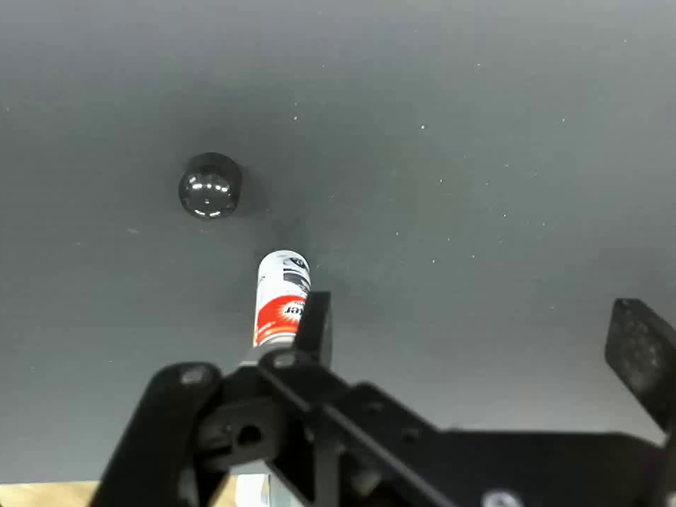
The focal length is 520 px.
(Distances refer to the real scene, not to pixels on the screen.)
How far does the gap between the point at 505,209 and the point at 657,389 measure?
1.437 feet

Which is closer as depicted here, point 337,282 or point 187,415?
point 187,415

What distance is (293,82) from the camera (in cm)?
46.2

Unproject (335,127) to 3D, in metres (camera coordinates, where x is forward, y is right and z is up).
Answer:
(0.485, -0.002, 0.118)

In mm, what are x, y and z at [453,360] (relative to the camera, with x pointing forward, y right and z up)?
(644, 147, -135)

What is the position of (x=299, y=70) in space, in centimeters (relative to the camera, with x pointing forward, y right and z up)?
(45.7, -3.3, 16.1)

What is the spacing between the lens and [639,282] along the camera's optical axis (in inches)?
24.16

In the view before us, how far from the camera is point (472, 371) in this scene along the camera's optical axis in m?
0.657

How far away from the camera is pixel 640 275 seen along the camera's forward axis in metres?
0.609

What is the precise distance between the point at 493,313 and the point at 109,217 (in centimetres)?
43.1

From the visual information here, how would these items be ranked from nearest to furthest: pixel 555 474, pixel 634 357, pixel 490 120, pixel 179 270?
pixel 555 474
pixel 634 357
pixel 490 120
pixel 179 270

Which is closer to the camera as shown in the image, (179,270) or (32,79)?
(32,79)

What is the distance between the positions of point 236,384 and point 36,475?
690 mm

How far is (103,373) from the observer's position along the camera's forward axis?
0.597 metres

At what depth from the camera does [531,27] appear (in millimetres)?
457

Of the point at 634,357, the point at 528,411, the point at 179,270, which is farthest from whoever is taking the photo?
the point at 528,411

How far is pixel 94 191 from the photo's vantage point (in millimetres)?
494

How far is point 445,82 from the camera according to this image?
1.556ft

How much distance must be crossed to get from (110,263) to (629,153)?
0.546 m

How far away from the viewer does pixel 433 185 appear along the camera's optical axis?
52.4 centimetres

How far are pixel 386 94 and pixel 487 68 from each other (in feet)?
0.320

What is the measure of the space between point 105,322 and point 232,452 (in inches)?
19.79

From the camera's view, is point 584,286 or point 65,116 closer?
point 65,116
